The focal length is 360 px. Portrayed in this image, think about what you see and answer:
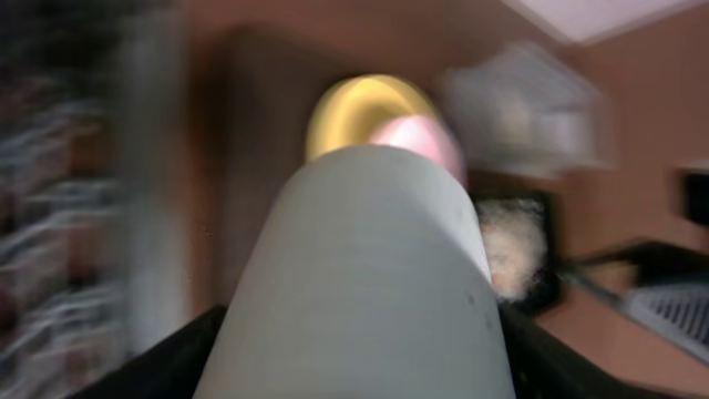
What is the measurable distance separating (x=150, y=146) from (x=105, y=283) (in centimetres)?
9.1

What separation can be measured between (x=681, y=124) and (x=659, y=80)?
109 mm

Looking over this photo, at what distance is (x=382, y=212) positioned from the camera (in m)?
0.078

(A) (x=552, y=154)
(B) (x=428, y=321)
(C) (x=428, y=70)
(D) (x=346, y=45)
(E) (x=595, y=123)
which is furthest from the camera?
(E) (x=595, y=123)

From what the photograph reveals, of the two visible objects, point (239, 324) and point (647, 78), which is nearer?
point (239, 324)

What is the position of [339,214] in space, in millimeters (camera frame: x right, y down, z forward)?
(-4, 3, 78)

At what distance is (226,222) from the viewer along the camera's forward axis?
10.61 inches

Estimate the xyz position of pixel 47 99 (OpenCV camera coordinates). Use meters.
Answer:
(-0.176, -0.057, 0.202)

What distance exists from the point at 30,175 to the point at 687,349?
377mm

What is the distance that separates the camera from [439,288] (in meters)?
0.070

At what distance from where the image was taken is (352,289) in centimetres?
6.5

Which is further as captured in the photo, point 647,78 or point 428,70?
point 647,78

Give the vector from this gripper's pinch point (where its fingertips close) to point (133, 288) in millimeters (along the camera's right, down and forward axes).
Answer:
(-136, 21, 124)

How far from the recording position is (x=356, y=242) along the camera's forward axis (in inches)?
2.83

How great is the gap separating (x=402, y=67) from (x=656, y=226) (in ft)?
2.424

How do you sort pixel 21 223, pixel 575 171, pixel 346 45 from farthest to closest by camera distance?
pixel 575 171
pixel 346 45
pixel 21 223

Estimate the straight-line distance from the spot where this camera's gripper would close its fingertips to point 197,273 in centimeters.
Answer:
19.3

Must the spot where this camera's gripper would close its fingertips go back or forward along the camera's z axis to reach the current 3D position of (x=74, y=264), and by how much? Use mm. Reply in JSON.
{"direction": "forward", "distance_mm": 110}

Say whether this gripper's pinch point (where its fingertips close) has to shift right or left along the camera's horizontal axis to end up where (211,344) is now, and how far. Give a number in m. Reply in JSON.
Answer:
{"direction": "left", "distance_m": 0.032}

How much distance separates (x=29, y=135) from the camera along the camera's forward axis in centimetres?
19.4

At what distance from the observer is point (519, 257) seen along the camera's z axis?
1.833 feet

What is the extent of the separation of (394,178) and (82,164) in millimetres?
214

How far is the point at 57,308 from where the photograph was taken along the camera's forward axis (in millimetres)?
194

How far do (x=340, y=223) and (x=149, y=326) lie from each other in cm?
20.1

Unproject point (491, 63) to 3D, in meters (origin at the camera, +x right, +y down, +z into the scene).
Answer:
(0.176, -0.179, 0.470)

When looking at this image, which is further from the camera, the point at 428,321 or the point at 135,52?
the point at 135,52

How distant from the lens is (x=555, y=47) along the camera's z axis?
77.7cm
